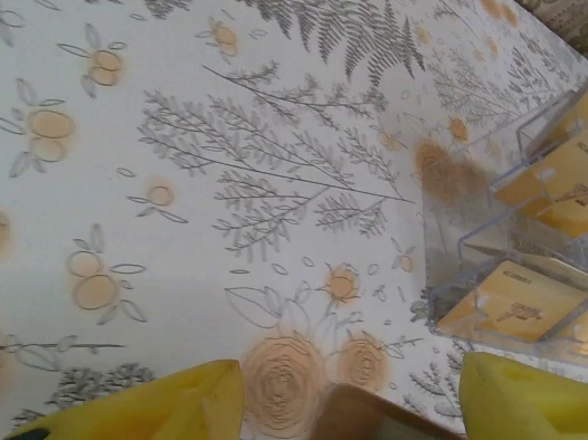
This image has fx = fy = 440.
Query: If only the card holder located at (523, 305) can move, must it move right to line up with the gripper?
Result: Nope.
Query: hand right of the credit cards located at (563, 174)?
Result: Nope.
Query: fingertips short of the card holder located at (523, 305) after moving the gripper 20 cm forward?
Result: Nope.
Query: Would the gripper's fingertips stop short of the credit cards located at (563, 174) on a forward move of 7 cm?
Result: Yep.
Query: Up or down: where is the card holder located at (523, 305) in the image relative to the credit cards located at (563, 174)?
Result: Down.
